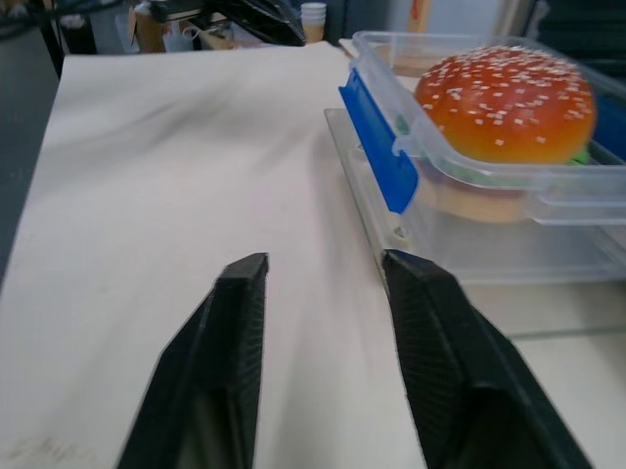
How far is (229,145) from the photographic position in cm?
35.2

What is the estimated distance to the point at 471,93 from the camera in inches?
8.22

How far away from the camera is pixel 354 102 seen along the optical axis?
0.285m

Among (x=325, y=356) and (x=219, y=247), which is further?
(x=219, y=247)

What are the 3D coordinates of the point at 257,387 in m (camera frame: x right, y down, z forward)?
(-0.010, 0.030, 0.075)

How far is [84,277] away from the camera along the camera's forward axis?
0.734 feet

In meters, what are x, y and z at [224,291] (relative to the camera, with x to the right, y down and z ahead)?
(-0.016, 0.011, 0.074)

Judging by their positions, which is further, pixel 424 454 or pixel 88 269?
pixel 88 269

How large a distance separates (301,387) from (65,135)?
338mm

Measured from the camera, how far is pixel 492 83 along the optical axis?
0.208 m

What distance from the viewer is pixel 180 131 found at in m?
0.373

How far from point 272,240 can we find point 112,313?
10.0cm

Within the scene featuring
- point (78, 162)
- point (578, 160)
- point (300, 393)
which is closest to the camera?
point (300, 393)

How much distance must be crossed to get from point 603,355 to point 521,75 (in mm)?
148

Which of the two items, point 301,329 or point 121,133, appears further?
point 121,133

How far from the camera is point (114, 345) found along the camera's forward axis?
18.7 centimetres

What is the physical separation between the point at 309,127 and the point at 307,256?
185 mm

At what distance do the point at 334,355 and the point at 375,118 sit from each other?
14.8 centimetres

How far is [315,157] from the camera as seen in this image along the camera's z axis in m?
0.334

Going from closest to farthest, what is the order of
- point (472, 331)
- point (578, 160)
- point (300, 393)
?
point (472, 331), point (300, 393), point (578, 160)

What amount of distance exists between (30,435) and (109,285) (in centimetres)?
8.2

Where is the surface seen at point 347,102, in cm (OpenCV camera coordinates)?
(3.0, -10.0, 29.6)

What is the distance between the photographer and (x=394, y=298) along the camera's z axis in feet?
0.295
